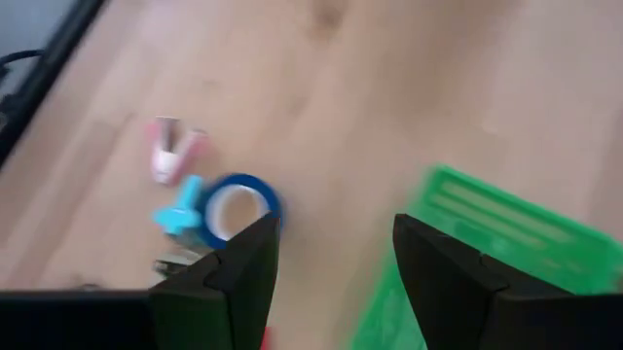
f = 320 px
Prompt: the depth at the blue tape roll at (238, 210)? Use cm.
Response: 26.0

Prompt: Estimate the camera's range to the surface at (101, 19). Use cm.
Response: 31.0

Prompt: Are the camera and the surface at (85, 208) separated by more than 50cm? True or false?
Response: false

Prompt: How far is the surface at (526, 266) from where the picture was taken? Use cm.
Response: 22.9

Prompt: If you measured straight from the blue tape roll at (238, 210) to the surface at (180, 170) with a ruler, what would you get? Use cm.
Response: 6.3

